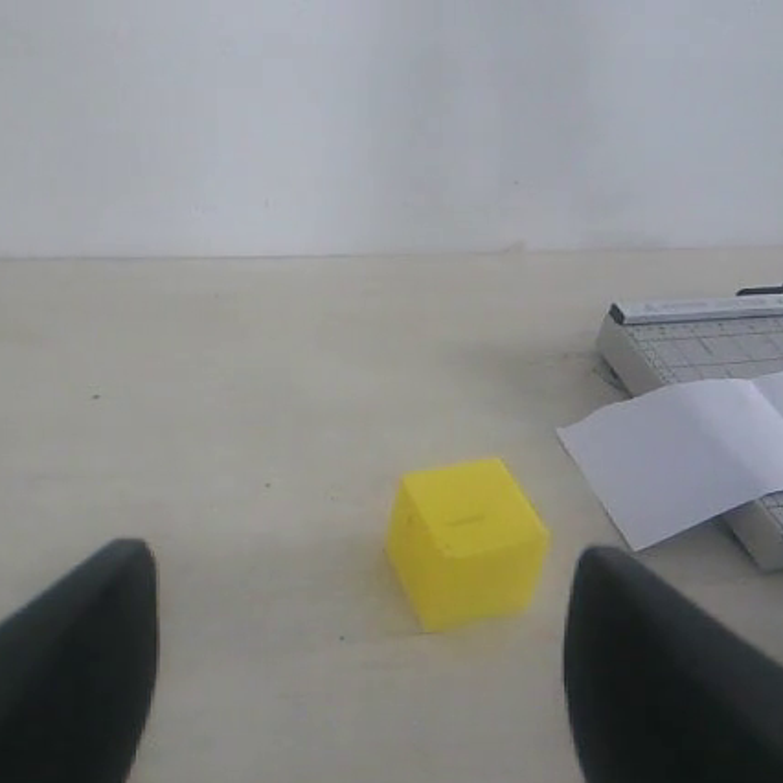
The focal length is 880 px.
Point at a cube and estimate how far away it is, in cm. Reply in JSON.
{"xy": [467, 537], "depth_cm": 44.4}
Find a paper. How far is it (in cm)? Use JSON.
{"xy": [688, 451], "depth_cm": 56.0}
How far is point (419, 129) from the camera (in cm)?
68.5
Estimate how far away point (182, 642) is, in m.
0.452
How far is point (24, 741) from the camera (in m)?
0.075
